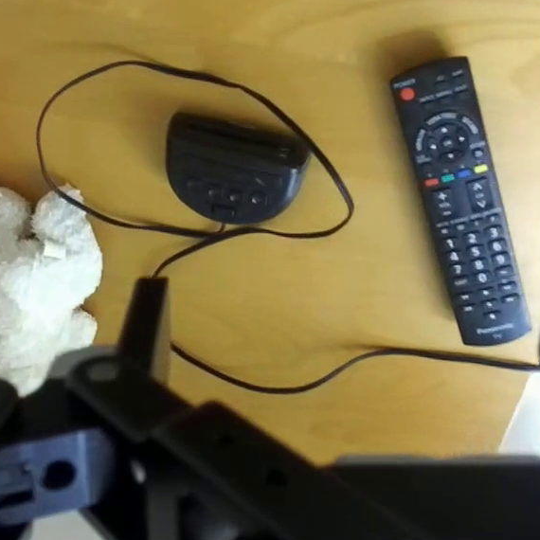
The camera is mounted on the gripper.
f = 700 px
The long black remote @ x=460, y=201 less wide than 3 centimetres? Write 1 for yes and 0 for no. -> 0
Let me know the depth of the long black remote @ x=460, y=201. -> Approximately 46 centimetres.
